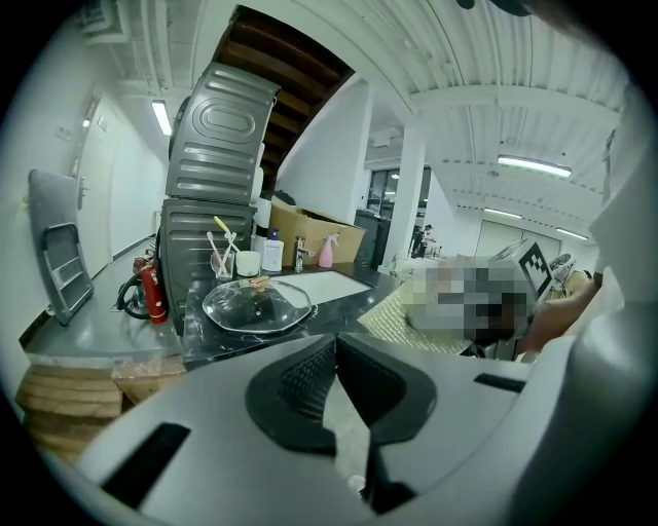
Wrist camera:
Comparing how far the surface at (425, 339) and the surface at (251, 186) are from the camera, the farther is the surface at (251, 186).
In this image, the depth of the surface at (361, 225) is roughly one hundred sixty-six centimetres.
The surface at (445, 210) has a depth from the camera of four hundred ninety-one centimetres.
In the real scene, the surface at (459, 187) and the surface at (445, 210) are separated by one hundred sixty-four centimetres, point to point.
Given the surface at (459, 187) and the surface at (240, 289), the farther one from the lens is the surface at (459, 187).
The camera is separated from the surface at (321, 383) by eight centimetres.
